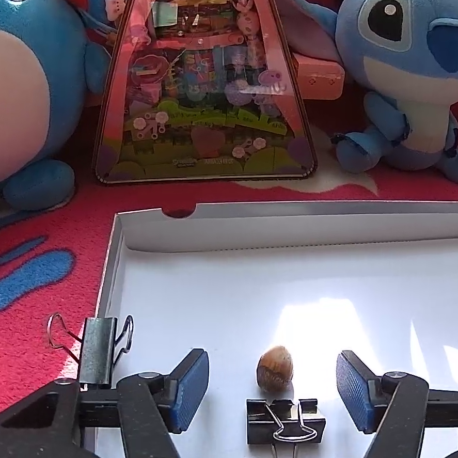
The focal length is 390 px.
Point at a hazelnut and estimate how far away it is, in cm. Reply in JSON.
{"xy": [275, 375], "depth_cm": 16.9}
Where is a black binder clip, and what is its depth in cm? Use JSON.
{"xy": [286, 422], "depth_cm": 15.3}
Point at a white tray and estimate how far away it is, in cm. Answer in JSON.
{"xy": [329, 220], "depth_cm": 23.9}
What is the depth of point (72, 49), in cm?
21.5
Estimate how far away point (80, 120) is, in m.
0.261
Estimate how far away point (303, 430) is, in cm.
15.3
